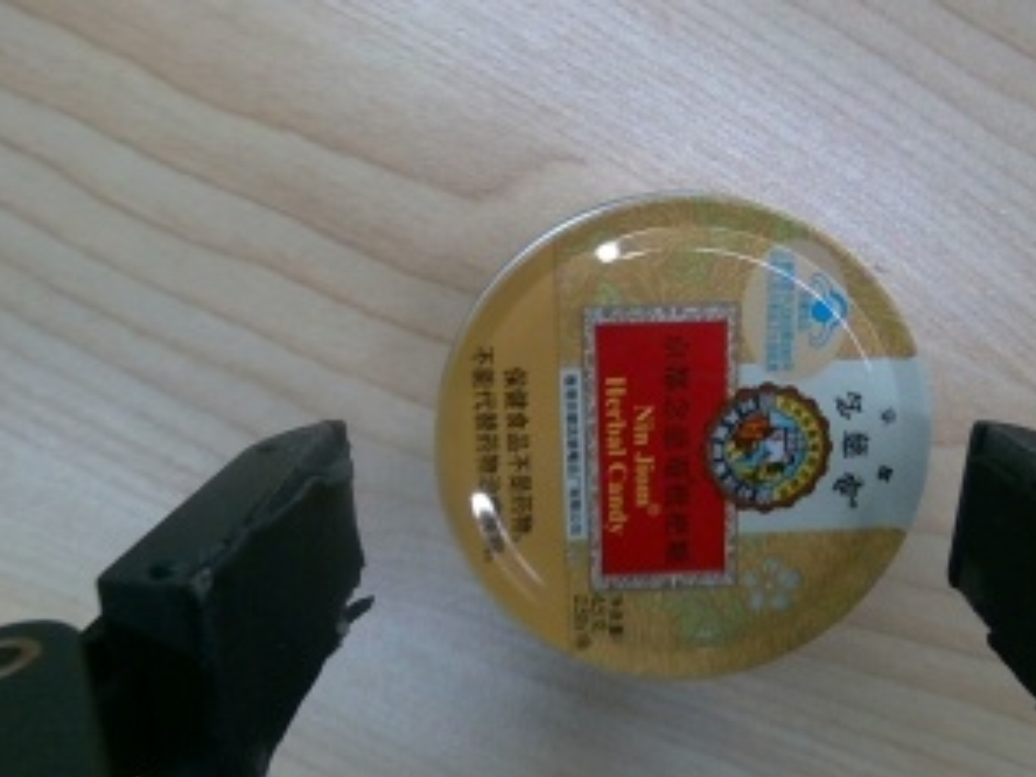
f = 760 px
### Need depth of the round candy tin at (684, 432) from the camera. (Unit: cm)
10.6 cm

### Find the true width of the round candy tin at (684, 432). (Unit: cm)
6.9 cm

